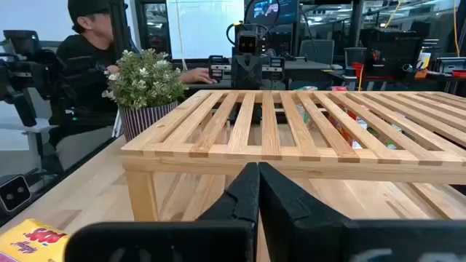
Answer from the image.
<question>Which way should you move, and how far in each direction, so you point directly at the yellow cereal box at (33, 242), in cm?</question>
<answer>left 14.2cm, down 6.4cm</answer>
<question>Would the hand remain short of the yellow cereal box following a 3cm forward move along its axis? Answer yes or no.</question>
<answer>no</answer>
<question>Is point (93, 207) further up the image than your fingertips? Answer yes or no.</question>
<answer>no</answer>
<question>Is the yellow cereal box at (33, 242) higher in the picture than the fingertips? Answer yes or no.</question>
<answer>no</answer>
